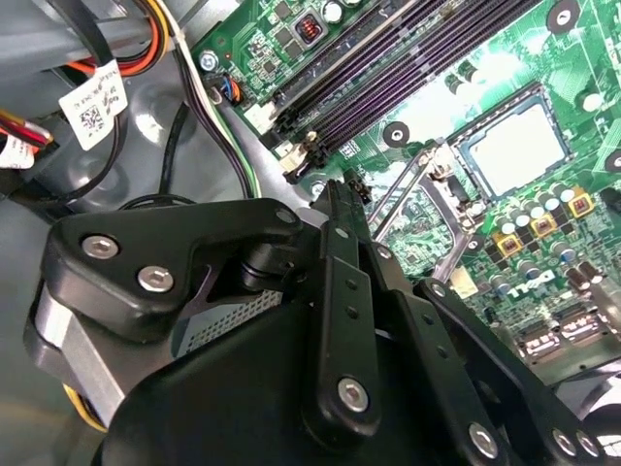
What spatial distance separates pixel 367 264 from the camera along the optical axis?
120mm

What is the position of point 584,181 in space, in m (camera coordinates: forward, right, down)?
(0.183, 0.132, -0.024)

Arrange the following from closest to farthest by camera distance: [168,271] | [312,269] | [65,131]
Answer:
[168,271], [312,269], [65,131]

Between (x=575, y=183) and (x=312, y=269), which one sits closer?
(x=312, y=269)

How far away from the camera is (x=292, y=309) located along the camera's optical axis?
0.086 m

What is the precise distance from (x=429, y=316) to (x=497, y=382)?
24 mm

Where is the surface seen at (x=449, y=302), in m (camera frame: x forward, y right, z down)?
(0.115, 0.042, 0.022)

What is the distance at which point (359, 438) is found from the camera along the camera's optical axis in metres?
0.059

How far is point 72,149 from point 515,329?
26.8 cm

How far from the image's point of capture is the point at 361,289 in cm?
9.3

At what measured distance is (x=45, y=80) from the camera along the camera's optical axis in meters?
0.160

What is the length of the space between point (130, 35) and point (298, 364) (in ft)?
0.370

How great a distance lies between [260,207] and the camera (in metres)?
0.111

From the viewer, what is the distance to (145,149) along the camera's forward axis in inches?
7.34

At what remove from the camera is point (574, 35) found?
5.90 inches

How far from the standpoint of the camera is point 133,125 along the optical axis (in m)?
0.180

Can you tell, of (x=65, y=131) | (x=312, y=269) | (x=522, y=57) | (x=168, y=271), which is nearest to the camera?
(x=168, y=271)

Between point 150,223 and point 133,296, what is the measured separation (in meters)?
0.022

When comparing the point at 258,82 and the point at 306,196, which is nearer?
the point at 258,82

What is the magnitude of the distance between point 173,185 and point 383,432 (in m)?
0.164

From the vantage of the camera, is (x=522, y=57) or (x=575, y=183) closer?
(x=522, y=57)

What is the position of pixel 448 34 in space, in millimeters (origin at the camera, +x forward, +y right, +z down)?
(146, 54, -76)

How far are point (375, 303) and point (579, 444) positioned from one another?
0.053m
